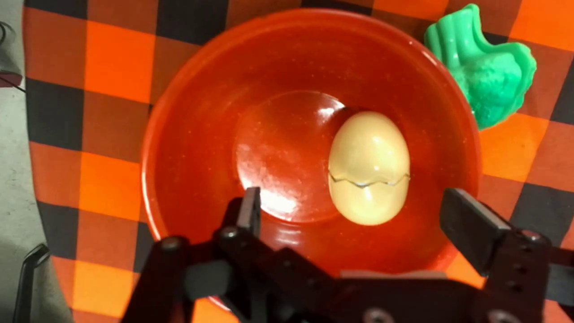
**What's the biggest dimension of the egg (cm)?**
6.2

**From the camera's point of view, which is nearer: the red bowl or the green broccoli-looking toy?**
green broccoli-looking toy

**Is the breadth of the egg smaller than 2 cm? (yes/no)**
no

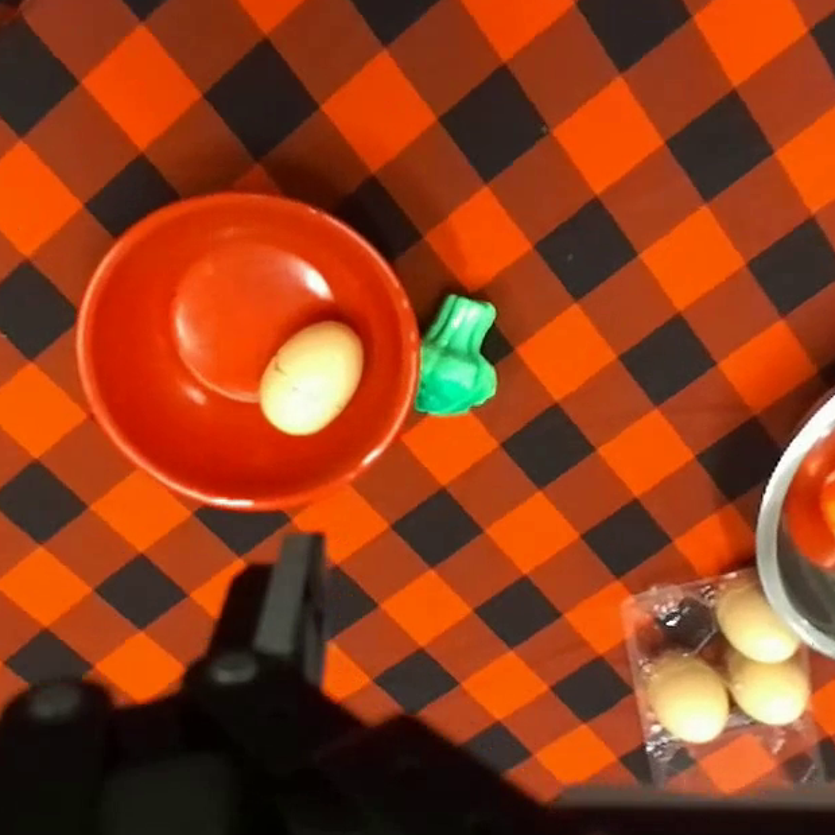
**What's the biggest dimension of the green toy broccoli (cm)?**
6.1

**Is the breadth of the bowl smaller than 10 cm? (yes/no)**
no

